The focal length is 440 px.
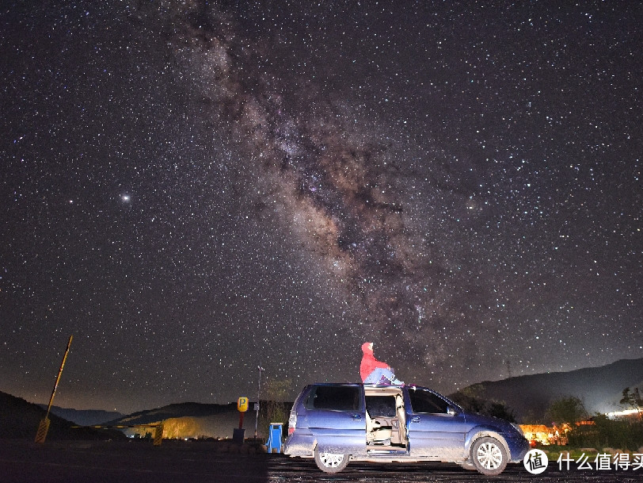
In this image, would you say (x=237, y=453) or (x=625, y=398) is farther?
(x=625, y=398)

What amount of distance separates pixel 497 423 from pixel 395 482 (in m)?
3.11

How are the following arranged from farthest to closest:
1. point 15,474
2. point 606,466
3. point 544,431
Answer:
point 544,431 > point 606,466 > point 15,474

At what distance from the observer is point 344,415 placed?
9161 mm

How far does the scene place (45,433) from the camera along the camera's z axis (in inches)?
848

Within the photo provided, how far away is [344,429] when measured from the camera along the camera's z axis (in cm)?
905

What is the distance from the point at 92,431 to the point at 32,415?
67.0 feet

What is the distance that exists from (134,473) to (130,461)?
131 inches

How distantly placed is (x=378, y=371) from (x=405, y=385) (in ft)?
14.7

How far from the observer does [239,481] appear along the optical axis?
719 cm

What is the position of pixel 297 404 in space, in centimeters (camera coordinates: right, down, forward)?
(-51, 353, 941)

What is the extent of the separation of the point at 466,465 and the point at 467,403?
53266 mm

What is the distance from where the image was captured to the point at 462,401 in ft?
199

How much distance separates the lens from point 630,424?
1726 centimetres

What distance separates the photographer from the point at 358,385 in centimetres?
966

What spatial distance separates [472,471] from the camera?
31.8 feet

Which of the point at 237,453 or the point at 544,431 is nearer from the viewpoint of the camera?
the point at 237,453

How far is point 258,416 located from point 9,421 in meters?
37.4

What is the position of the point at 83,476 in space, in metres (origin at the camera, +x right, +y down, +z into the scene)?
(-3.87, 3.85, 7.16)

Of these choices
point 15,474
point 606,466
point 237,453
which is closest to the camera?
point 15,474

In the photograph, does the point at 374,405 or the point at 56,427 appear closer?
the point at 374,405

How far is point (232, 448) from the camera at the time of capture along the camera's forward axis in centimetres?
1828

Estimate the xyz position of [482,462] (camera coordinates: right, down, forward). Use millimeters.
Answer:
(3307, 4573, 9000)
